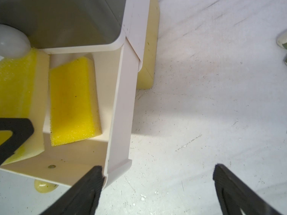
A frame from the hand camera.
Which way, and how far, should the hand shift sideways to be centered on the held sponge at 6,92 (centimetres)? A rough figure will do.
It's 15 centimeters to the left.
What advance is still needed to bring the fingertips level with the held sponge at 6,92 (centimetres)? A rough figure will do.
I'd say 5 centimeters.
